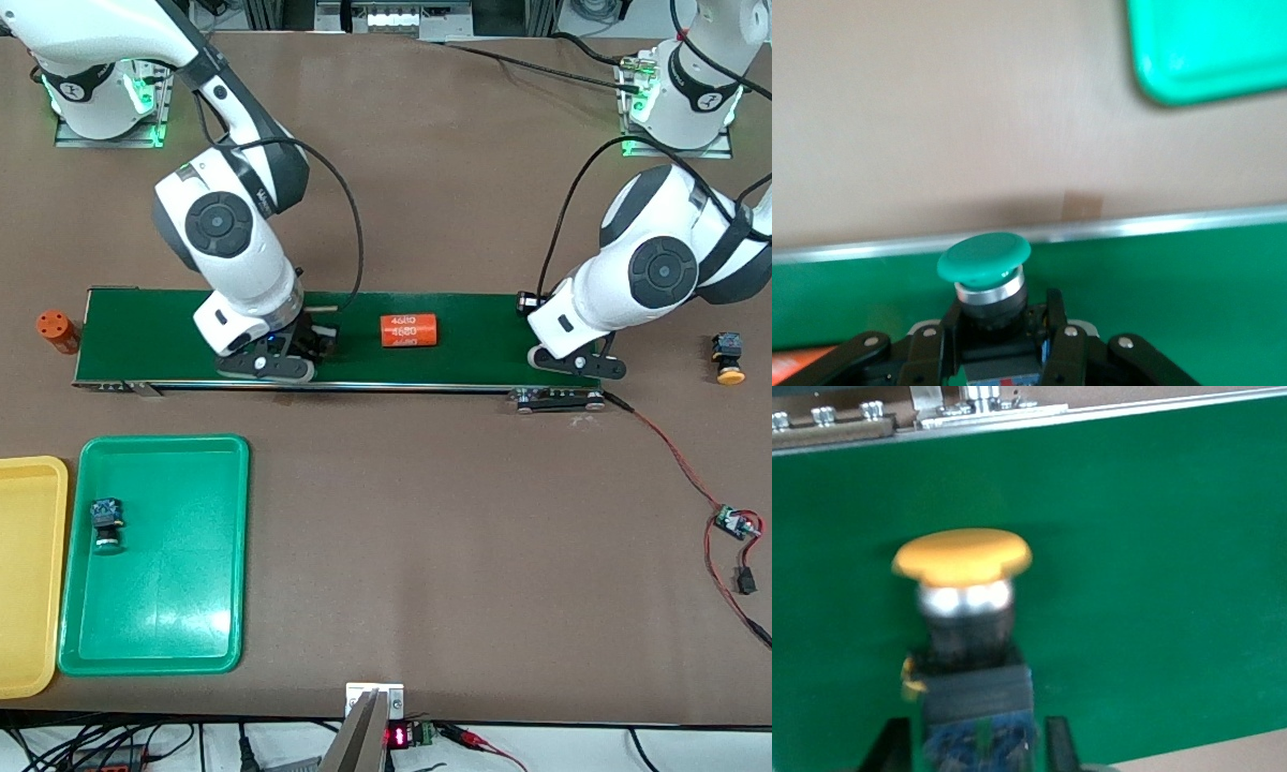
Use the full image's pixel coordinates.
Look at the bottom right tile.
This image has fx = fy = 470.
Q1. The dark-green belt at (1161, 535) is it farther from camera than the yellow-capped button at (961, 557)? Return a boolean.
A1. True

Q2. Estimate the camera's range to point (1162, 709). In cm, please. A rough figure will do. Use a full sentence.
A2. Point (1162, 709) is at a depth of 20 centimetres.

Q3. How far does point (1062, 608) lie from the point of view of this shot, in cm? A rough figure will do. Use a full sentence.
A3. Measured from the camera, point (1062, 608) is 18 centimetres away.

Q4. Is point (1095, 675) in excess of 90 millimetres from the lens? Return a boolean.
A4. True

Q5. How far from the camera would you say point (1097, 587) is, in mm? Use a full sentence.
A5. From where the picture was taken, point (1097, 587) is about 175 millimetres away.

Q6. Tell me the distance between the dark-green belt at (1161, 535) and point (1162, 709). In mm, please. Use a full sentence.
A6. A string stretched from the dark-green belt at (1161, 535) to point (1162, 709) would measure 77 millimetres.

